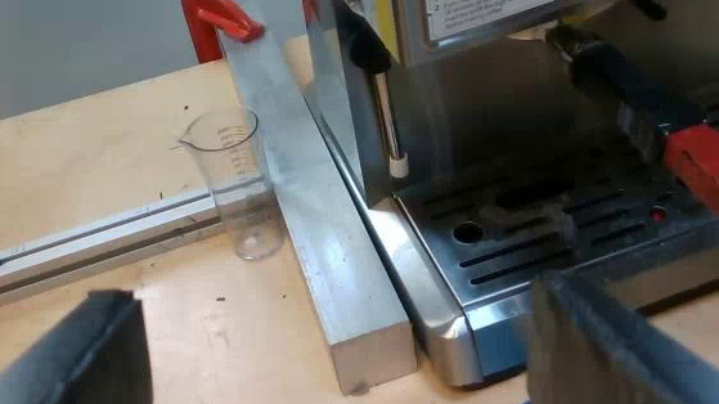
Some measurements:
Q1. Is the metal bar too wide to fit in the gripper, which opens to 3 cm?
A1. Yes.

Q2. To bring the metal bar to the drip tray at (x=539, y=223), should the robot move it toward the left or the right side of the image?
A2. Right.

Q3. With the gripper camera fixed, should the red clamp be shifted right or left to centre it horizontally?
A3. Right.

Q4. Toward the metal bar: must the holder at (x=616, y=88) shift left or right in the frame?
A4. Left.

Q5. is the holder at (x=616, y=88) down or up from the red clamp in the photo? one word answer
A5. Down.

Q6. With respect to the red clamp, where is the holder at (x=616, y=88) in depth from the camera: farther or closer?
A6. Closer.

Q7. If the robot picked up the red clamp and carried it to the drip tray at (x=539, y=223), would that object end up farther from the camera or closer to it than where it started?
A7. Closer.

